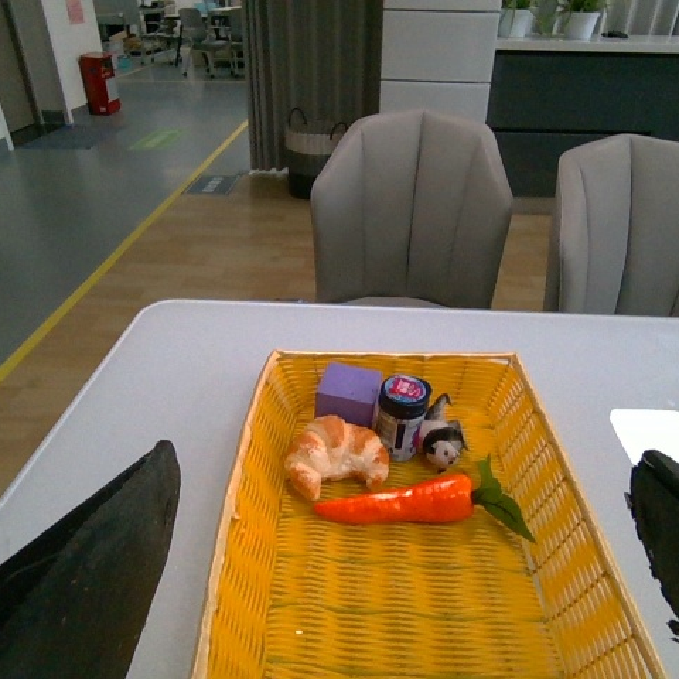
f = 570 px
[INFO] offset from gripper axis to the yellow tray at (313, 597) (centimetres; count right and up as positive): [-3.6, -31.9]
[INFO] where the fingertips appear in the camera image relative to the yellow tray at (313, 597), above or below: above
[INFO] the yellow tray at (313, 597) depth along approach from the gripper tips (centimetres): 20.6
